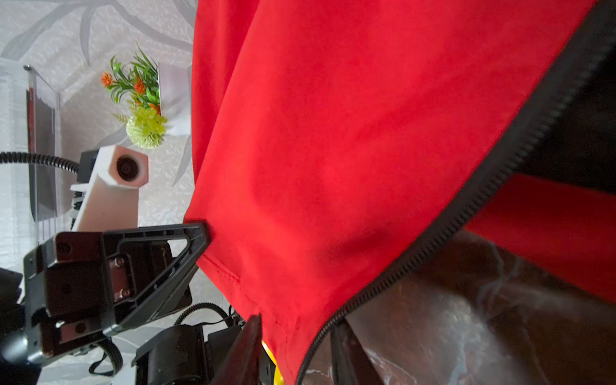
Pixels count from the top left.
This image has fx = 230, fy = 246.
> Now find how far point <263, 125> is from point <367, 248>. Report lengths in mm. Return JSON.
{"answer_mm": 75}
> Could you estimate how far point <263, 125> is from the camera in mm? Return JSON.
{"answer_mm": 116}
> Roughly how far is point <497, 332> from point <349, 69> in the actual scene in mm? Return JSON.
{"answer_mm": 106}
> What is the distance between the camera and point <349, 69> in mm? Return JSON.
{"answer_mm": 93}
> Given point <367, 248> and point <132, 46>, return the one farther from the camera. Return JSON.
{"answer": "point <132, 46>"}
